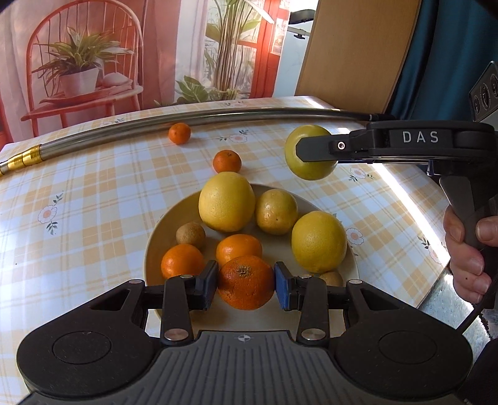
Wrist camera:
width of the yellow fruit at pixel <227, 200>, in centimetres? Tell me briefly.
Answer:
5.2 cm or so.
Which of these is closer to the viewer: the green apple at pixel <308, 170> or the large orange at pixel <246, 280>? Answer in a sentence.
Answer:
The large orange is closer to the camera.
